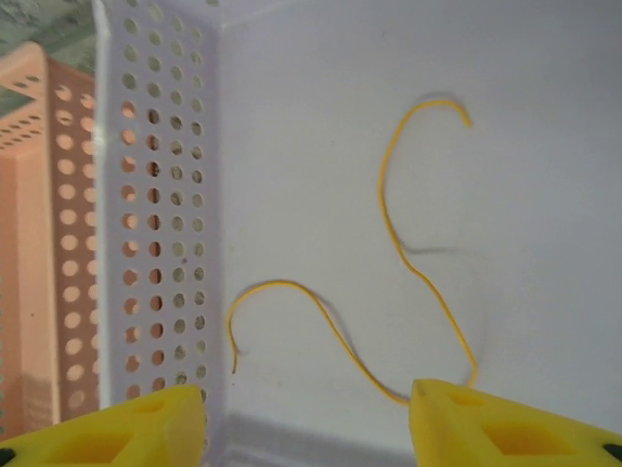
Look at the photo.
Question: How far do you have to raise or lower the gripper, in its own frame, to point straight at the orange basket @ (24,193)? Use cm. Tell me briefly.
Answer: Move 5.4 centimeters down.

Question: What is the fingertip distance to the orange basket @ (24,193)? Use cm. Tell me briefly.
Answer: 40.6 centimeters.

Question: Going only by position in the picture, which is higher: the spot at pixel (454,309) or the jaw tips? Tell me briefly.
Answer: The spot at pixel (454,309) is higher in the picture.

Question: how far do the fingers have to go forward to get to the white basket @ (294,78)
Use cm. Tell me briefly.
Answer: Looks like 19.3 centimeters.

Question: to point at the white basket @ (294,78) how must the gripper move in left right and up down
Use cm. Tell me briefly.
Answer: Jog 0.5 centimeters left and 5.3 centimeters up.

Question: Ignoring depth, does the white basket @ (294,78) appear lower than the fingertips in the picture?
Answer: No.

